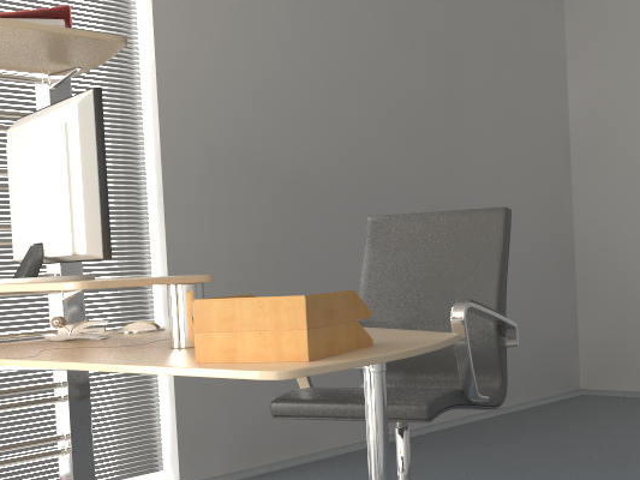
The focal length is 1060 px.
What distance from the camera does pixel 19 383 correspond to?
397cm

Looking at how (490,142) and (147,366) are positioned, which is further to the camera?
(490,142)

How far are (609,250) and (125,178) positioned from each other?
3.26m

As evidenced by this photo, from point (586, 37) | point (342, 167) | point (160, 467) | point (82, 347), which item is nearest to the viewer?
point (82, 347)

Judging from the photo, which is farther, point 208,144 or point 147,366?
point 208,144

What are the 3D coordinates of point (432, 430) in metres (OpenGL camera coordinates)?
(0.58, -0.98, -5.44)

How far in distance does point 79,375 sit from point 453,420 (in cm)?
293

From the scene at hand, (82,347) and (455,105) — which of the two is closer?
(82,347)

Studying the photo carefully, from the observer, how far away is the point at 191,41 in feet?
14.8

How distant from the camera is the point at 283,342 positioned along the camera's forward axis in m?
1.88

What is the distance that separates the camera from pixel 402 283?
3301mm

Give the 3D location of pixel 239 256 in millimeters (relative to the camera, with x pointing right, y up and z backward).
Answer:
(-342, -71, -4635)

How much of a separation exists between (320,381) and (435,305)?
181 cm

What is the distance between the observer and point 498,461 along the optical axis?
4.55 m

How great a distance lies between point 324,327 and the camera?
6.34 ft

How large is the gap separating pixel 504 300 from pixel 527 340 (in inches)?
121

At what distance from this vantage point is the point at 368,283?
11.0 ft

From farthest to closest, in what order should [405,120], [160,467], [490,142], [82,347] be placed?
[490,142], [405,120], [160,467], [82,347]

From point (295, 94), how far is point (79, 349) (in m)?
2.64

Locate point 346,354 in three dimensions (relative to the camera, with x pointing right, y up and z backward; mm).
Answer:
(49, -212, -1967)

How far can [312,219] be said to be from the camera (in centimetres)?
496

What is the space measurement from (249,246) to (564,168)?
262 cm

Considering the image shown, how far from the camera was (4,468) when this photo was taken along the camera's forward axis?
390 centimetres
